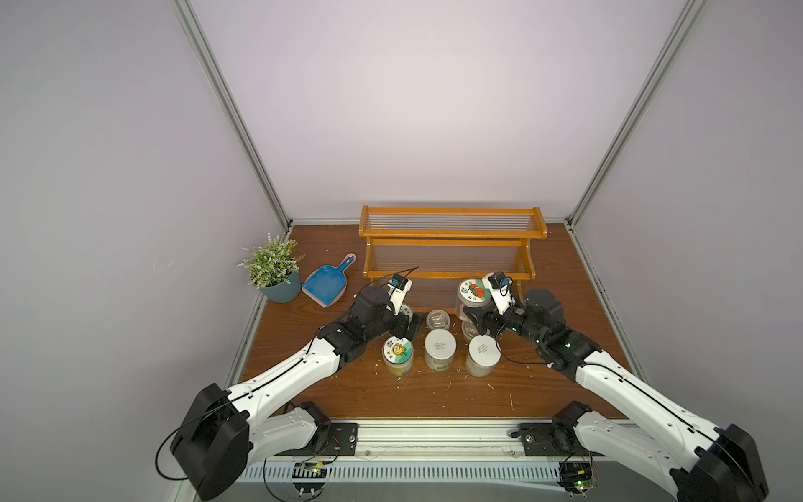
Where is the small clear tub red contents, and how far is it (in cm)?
(437, 318), 89.4 cm
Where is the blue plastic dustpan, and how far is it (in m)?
(326, 284), 1.048 m
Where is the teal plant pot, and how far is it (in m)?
(285, 291), 0.915 m
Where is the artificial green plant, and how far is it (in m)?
(272, 262), 0.890 m
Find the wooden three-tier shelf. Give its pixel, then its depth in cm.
(421, 245), 95.9 cm
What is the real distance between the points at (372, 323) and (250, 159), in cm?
74.8
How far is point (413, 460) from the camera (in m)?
0.729
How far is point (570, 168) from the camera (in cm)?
107.0
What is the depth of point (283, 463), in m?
0.733
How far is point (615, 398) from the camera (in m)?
0.497
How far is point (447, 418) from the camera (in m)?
0.781
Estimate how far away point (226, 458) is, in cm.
39.7
